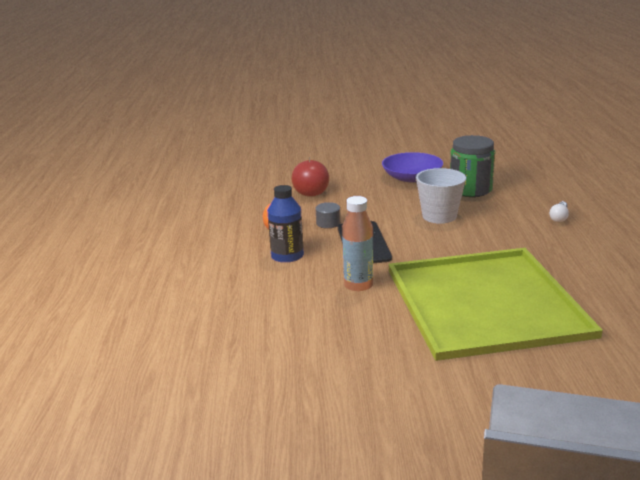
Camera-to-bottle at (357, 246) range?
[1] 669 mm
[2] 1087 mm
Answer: 2
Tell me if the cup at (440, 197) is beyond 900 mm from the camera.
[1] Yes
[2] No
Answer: 1
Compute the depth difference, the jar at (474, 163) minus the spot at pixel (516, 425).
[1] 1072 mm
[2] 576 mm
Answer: 2
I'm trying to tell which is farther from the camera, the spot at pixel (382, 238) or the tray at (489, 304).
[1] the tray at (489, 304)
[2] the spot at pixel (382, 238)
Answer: 2
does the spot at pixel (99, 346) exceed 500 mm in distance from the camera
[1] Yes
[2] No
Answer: 1
